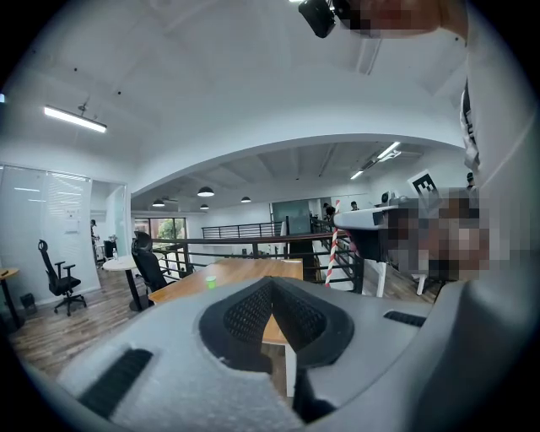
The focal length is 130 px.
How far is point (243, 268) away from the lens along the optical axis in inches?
47.47

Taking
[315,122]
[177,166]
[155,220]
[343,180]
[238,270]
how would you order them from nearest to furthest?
1. [238,270]
2. [315,122]
3. [177,166]
4. [155,220]
5. [343,180]

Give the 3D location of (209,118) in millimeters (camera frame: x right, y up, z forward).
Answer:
(-1045, 1642, 1729)

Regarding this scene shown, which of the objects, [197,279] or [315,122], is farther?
[315,122]

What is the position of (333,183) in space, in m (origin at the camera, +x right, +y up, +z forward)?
(3.647, 1.868, 6.931)

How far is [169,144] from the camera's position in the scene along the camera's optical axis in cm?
198.3

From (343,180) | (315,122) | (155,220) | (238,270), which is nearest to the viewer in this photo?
(238,270)

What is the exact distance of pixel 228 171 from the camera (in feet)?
18.602

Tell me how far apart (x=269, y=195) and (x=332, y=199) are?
12.331 ft

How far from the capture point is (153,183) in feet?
6.965

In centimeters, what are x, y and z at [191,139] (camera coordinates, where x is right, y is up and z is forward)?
(-140.4, 132.7, 182.2)

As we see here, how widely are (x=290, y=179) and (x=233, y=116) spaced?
6066mm

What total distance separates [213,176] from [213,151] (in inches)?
194.20

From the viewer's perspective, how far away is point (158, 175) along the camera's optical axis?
202.5 cm

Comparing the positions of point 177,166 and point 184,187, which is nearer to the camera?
point 177,166

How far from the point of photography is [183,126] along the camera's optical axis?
6.206ft

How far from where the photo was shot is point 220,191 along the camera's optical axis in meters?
8.204

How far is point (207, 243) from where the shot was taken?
70.19 inches

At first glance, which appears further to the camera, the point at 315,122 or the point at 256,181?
the point at 256,181

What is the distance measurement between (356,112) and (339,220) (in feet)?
6.465

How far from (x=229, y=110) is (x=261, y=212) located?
6423 mm

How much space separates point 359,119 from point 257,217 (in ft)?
23.436

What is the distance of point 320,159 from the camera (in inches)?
200.61
